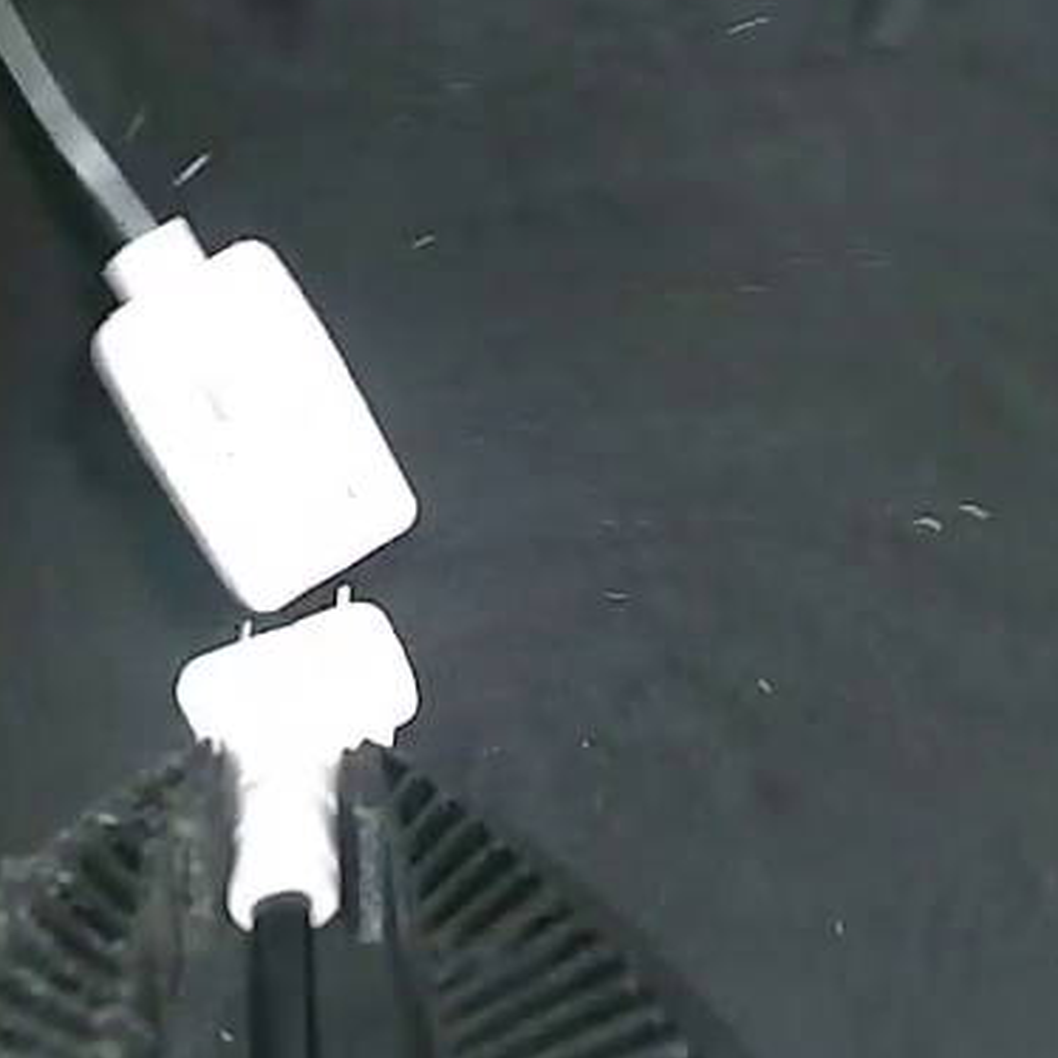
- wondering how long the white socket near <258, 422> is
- 0.057 m
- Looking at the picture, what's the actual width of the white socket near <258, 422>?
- 0.033 m
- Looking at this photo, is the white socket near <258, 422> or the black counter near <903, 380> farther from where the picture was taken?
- the black counter
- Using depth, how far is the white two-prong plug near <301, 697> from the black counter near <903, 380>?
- 0.157 m
